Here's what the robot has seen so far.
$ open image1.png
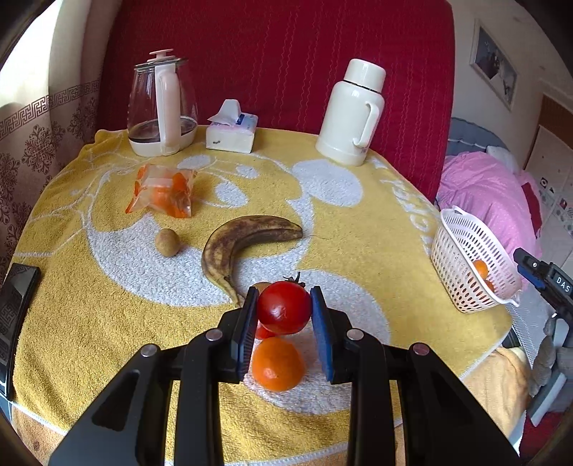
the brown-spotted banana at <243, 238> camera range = 8.5in.
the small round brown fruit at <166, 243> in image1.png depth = 7.6in.
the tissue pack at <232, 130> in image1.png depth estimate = 14.5in.
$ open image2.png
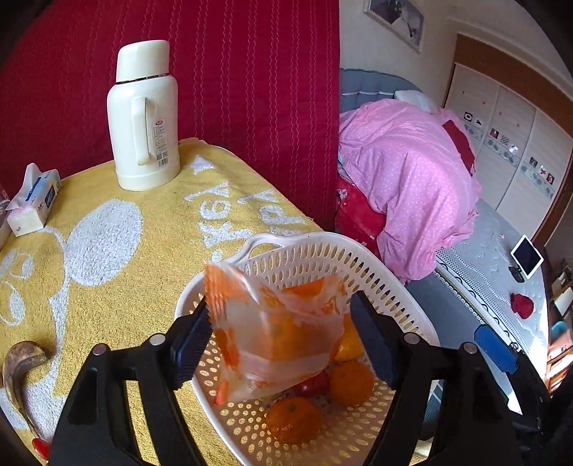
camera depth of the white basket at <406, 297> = 6.2in.
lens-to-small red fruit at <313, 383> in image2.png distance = 5.5in.
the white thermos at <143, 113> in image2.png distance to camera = 8.1in.
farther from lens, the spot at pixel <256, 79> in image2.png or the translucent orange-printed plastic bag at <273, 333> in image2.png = The spot at pixel <256, 79> in image2.png.
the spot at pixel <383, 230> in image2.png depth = 36.9in.
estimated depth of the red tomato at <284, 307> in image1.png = 4.1in.
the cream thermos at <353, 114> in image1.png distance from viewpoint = 15.3in.
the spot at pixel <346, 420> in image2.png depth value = 4.7in.
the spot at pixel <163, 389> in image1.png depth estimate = 2.2in.
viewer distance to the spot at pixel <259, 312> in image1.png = 4.3in.
